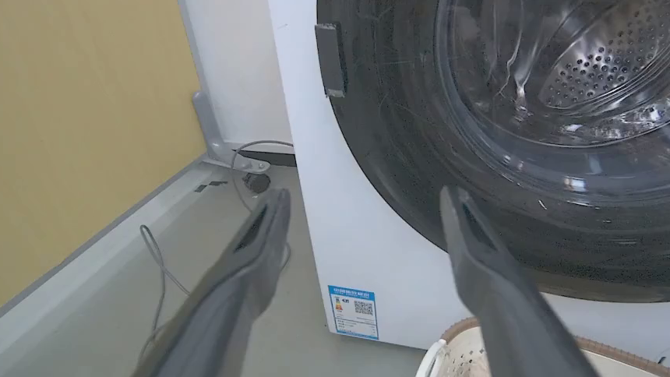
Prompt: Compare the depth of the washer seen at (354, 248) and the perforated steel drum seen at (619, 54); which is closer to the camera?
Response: The perforated steel drum.

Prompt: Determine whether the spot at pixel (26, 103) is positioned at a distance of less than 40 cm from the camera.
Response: No.

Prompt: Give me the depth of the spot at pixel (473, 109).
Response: About 37.5 cm.

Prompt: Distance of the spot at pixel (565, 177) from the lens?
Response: About 37.2 cm.

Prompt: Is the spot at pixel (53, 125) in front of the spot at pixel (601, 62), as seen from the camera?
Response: No.

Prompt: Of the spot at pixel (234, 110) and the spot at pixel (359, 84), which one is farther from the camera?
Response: The spot at pixel (234, 110).

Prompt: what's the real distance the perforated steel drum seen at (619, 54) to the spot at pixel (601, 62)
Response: About 1.6 cm.

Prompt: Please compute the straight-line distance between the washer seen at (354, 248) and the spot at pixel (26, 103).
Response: About 64.2 cm.

